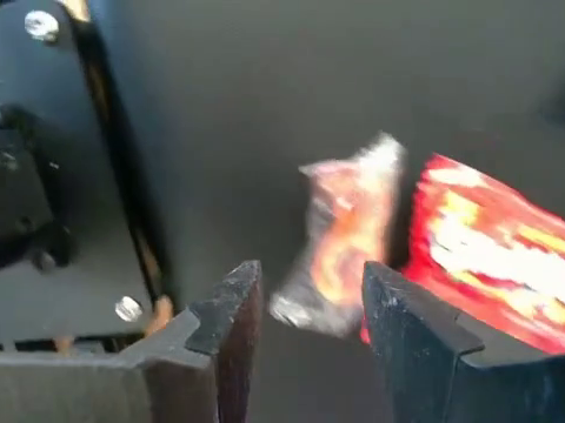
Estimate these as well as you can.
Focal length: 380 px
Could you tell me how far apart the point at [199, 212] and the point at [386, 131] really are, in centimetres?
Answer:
About 7.8 cm.
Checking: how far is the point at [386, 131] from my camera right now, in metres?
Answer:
That's 0.132 m.
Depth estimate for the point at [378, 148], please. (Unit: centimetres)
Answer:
It's 13.3 cm away.
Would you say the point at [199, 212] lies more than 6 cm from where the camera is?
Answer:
yes
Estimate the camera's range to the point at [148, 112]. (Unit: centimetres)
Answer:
I'd estimate 14.7 cm.
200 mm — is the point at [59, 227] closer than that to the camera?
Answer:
yes
